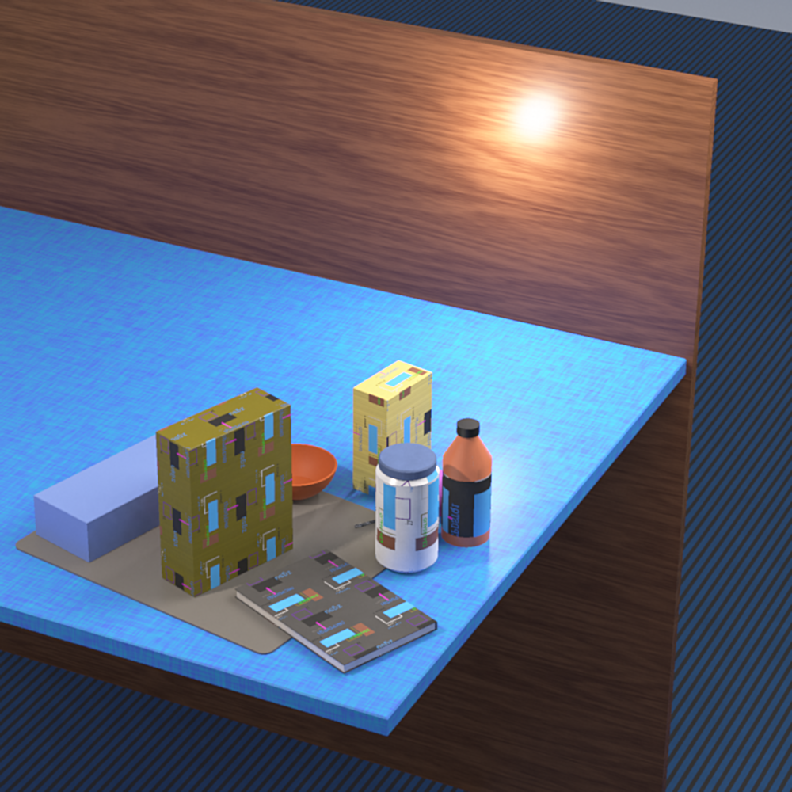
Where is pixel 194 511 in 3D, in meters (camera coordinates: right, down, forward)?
(-0.247, 0.141, 3.104)

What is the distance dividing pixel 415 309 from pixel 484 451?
2.234ft

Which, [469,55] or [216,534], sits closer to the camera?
[216,534]

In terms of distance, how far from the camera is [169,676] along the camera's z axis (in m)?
4.50

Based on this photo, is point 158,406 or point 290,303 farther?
point 290,303

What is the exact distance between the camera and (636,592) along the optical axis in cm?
396.4

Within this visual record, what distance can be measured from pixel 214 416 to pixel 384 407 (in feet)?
0.90

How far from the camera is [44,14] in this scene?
3.99 meters

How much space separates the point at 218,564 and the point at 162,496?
11.3 centimetres

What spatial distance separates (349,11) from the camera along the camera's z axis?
765.7cm

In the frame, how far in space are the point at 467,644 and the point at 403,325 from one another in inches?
24.51

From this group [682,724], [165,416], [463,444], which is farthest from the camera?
[682,724]

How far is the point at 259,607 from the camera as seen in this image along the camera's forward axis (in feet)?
10.26

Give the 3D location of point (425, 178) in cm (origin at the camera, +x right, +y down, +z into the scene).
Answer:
(4.5, -32.7, 380.4)

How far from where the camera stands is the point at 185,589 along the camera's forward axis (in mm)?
3169

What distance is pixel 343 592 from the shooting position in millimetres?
3150

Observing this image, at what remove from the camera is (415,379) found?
3.35 m

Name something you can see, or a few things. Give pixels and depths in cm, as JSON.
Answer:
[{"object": "book", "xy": [336, 611], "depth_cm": 311.4}, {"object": "jar", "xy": [406, 508], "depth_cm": 316.2}]
